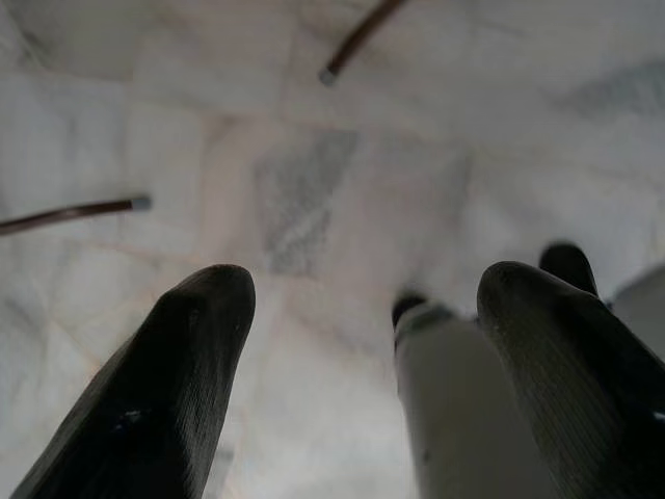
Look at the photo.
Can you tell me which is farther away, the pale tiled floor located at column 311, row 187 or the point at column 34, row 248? the point at column 34, row 248
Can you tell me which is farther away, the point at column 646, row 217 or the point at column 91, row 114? the point at column 91, row 114
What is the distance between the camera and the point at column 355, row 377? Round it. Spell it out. sixty-six centimetres
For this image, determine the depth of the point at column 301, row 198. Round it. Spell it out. sixty-eight centimetres
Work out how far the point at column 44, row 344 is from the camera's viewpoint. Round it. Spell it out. seventy-five centimetres
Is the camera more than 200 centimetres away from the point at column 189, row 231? no
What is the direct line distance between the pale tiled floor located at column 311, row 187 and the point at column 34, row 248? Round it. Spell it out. fifty-four centimetres
